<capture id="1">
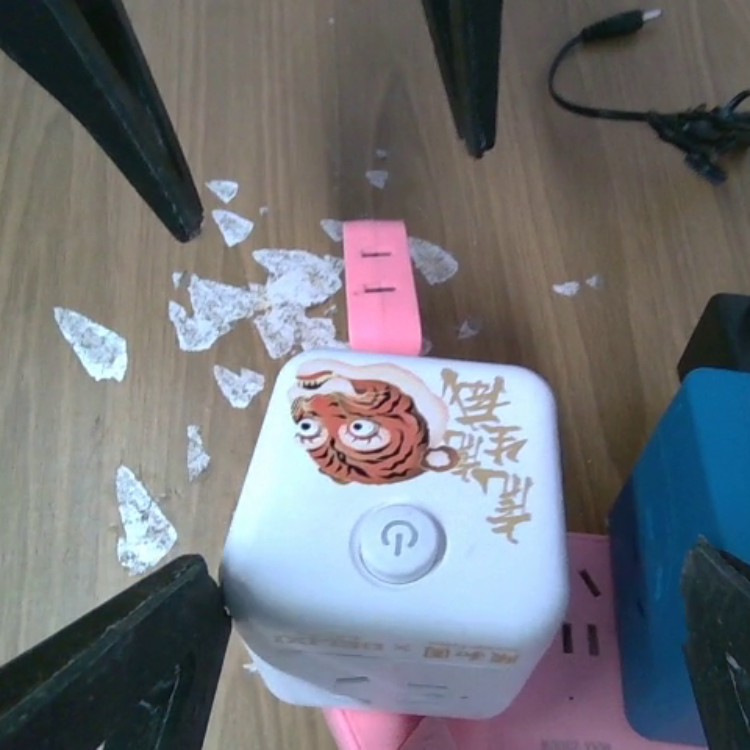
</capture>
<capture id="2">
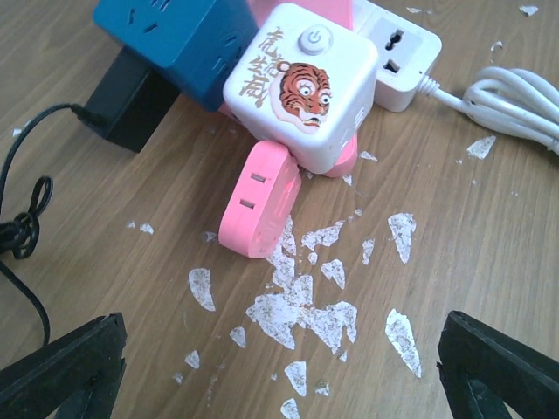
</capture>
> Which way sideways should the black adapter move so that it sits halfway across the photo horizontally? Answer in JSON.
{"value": "right"}
